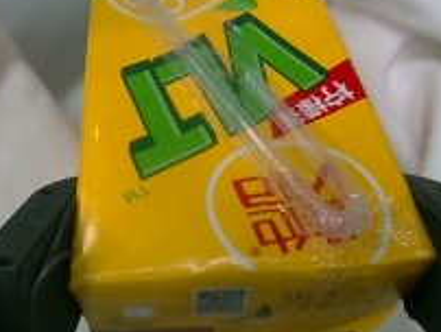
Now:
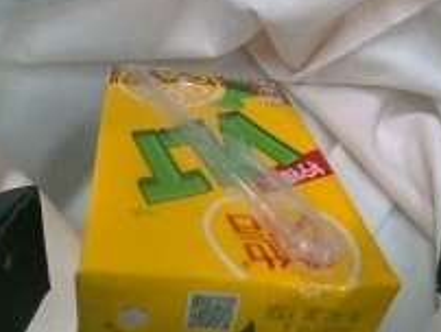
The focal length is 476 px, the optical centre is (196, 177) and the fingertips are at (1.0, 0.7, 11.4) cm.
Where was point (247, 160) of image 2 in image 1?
[258, 92]
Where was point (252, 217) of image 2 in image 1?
[264, 178]
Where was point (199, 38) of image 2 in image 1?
out of view
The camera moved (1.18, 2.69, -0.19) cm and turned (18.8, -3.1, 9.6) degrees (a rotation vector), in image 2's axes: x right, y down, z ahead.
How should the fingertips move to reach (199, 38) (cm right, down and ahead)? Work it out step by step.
Match in image 1: out of view, so can't triangulate
Depth ≈ 21.1 cm
Right of the camera = (x - centre x) * depth / focal length = (199 - 196) * 21.1 / 476 = 0.1 cm
Down from the camera = (y - centre y) * depth / focal length = (38 - 177) * 21.1 / 476 = -6.2 cm
From the fingertips = (right, down, depth) - fingertips = (0.1, -6.2, 21.1) - (1.0, 0.7, 11.4) = (-0.9, -6.9, 9.7) cm
Between the fingers? no
